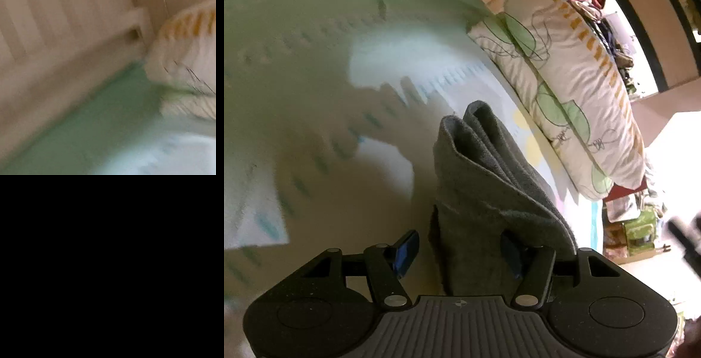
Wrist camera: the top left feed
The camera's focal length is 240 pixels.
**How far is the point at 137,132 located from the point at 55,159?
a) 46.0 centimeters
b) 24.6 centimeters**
b

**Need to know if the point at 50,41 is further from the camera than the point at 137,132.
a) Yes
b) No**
a

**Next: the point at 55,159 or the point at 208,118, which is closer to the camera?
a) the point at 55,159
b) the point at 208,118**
b

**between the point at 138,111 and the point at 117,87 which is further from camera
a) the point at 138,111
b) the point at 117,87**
b

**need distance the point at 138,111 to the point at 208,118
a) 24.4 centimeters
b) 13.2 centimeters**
a

